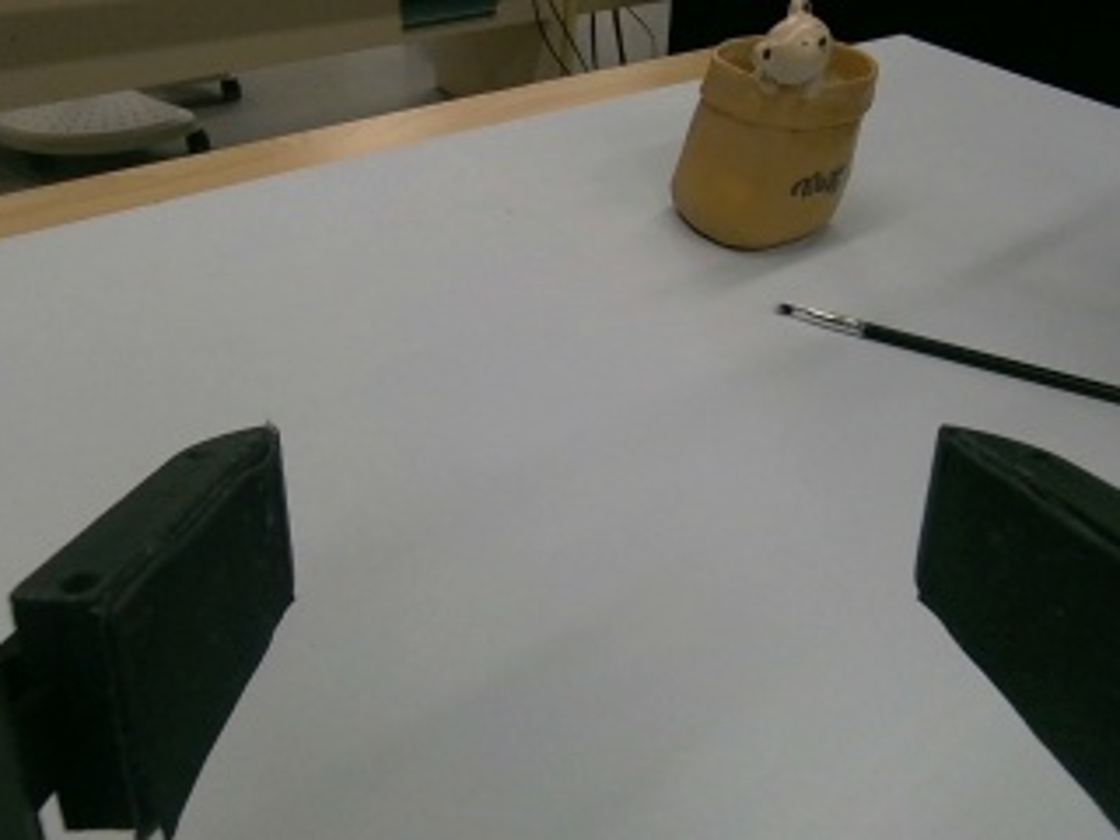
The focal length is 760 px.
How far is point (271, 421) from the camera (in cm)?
27.3
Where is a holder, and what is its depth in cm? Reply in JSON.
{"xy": [771, 141], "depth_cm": 33.2}
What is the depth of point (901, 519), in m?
0.248
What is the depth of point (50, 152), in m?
1.665
